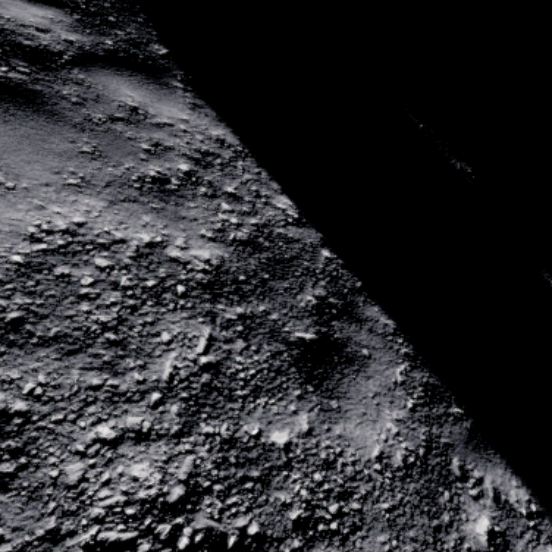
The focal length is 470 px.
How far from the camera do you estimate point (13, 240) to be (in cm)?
202

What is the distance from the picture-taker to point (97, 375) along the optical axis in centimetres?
176

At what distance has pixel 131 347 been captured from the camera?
193 centimetres

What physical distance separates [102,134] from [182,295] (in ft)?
4.57

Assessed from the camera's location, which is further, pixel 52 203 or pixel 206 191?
pixel 206 191

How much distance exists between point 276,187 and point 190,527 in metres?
2.58

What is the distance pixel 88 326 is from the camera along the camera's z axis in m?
1.90

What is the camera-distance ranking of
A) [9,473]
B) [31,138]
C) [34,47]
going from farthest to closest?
1. [34,47]
2. [31,138]
3. [9,473]

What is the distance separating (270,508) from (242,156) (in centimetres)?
269

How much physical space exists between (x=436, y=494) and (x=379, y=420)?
399 mm

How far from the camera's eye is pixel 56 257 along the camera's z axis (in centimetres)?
207

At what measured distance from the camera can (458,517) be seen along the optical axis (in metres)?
2.16

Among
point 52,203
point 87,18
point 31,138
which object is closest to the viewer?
point 52,203

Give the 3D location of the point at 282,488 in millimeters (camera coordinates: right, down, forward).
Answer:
(21, 831, 1823)

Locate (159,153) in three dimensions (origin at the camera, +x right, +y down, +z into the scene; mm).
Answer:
(-796, -825, 3144)

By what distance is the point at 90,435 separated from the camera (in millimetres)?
1591

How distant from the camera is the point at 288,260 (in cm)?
296

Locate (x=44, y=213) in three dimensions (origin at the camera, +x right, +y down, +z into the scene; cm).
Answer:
(-113, -30, 222)

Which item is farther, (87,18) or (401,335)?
(87,18)

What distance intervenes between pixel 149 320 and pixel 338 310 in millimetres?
1213

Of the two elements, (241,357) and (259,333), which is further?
(259,333)

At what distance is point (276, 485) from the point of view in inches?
71.6

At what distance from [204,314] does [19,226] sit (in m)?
0.94
